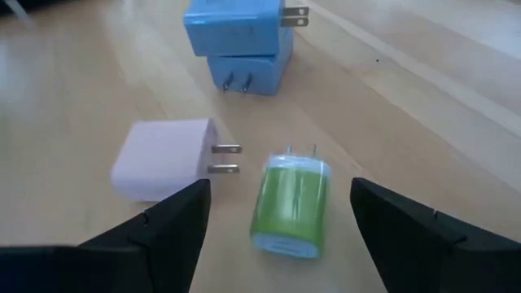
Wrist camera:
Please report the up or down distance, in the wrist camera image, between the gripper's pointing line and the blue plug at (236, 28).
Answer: up 0.065 m
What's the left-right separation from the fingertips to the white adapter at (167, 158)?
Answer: left 0.055 m
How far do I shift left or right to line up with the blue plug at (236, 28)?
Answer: left 0.024 m
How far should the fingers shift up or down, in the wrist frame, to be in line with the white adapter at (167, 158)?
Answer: up 0.006 m
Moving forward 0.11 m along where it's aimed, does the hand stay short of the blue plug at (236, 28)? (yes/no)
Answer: no
